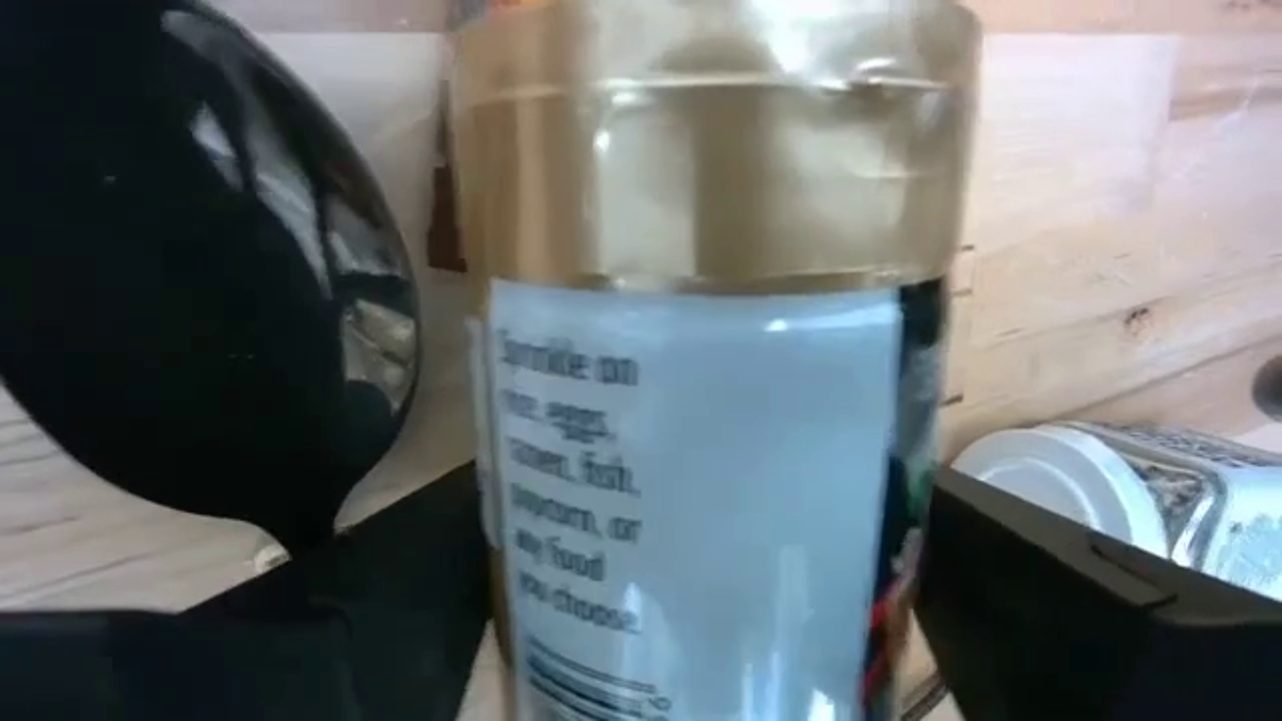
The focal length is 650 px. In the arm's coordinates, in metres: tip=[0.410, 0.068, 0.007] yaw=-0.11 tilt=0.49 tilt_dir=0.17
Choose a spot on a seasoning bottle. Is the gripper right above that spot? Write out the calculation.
Seasoning bottle: at (702, 403)
Going straight down, the gripper lands at: (705, 479)
Error right in the picture ≈ -0.026 m
Error up in the picture ≈ 0.026 m
Picture right, in the arm's axes = (cos(yaw), sin(yaw)) = (cos(-0.11), sin(-0.11)) = (0.994, -0.110)
Picture up, in the arm's axes = (-sin(yaw), cos(yaw)) = (0.110, 0.994)
Move = error right · picture right + error up · picture up = -0.026 · (0.994, -0.110) + 0.026 · (0.110, 0.994) = (-0.023, 0.029) m
Goal = tip + move = (0.410, 0.068) + (-0.023, 0.029) = (0.387, 0.097) m
Length of the move = √((-0.023)² + 0.029²) = 0.037 m
Lined up (within 0.02 m)? 0.037 ≥ 0.02, so no
